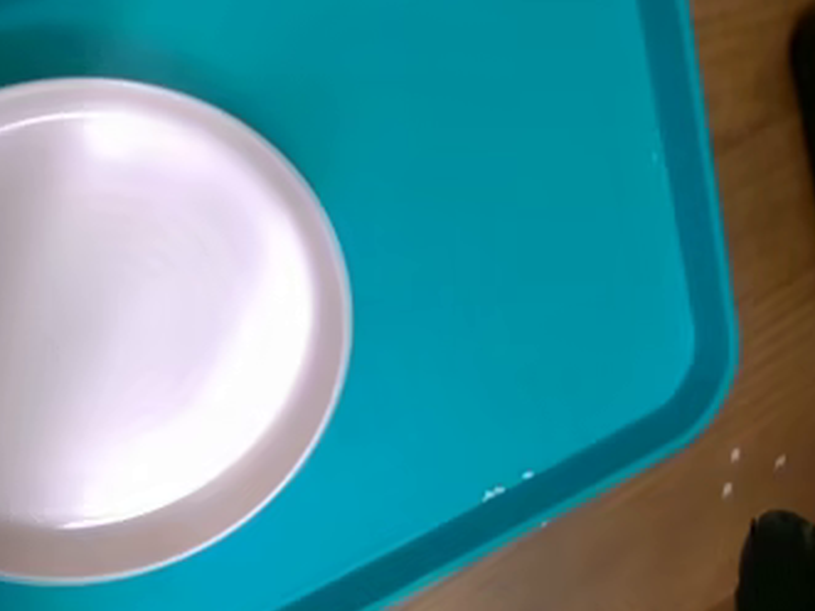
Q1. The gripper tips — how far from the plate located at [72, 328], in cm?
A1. The straight-line distance between the gripper tips and the plate located at [72, 328] is 21.7 centimeters.

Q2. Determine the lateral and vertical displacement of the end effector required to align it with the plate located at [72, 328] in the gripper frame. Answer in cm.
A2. To line the gripper up with the plate located at [72, 328] in its own frame, it should move 10.3 centimeters left and 7.7 centimeters down.

